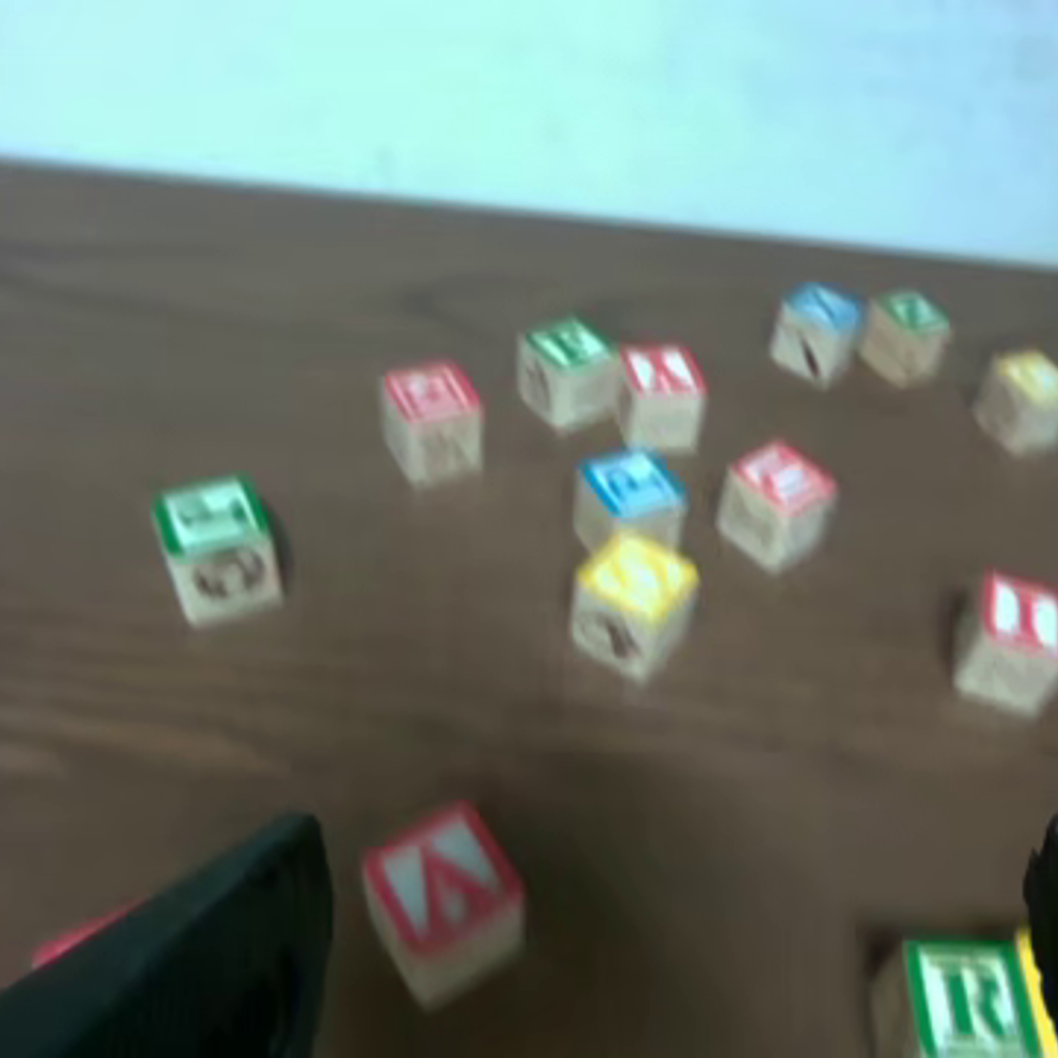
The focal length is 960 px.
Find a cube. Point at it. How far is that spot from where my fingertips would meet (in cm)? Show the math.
Where the fingertips would meet: at (664, 869), depth ≈ 9.5 cm
Cube: at (780, 495), depth ≈ 34.8 cm
Forward = object depth - fingertip depth = 34.8 - 9.5 = 25.3 cm
Right of the fingertips ≈ 4.0 cm
Down from the fingertips ≈ -4.7 cm
Distance = √(forward² + right² + down²) = √(25.3² + 4.0² + (-4.7)²) = 26.0 cm
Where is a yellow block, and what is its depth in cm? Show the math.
Location: (630, 574)
Edges: (594, 554), (683, 598)
Span in the image = √((683 - 594)² + (598 - 554)²) = 99 px
Physical span ≈ 3.2 cm
Depth = focal length × physical span / span in the image = 960 × 3.2 / 99 = 31.0 cm
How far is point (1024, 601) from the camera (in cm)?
32.8
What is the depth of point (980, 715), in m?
0.329
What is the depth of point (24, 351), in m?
0.387
